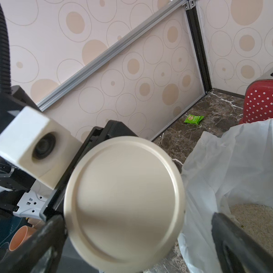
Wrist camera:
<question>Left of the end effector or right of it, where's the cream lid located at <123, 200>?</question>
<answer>Left, as far as I can tell.</answer>
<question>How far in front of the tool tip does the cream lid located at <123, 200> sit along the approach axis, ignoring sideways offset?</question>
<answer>Roughly 0.9 centimetres ahead of the tips.</answer>
